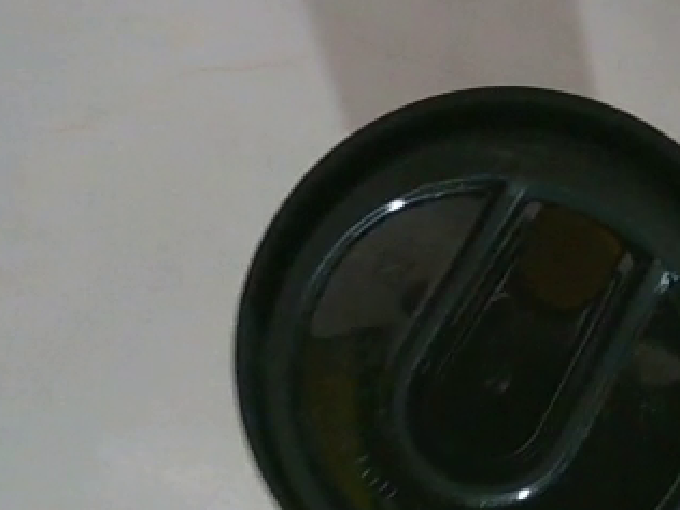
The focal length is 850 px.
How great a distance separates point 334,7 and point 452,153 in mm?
139

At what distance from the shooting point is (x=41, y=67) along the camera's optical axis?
0.27 m

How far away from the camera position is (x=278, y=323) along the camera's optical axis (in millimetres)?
130

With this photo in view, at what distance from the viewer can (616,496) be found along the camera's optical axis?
117 millimetres

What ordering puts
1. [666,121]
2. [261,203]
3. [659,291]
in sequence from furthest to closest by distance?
[261,203]
[666,121]
[659,291]

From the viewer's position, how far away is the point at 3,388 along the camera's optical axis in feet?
0.92

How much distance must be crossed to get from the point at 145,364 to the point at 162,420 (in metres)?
0.02

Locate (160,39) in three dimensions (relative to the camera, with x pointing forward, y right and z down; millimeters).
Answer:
(261, -52, -63)

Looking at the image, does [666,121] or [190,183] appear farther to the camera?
[190,183]

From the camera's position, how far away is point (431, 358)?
0.12 metres

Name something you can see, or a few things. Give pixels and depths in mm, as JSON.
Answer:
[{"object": "lid", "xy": [508, 356], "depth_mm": 124}]

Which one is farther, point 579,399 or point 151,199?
point 151,199

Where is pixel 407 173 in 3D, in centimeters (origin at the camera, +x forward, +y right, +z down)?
(12.2, 1.0, -1.2)

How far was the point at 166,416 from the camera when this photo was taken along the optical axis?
26.7 centimetres

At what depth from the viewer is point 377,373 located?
125mm

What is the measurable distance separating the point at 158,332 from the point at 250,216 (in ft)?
0.15

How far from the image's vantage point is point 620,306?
11.6 cm

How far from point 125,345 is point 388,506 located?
6.31 inches
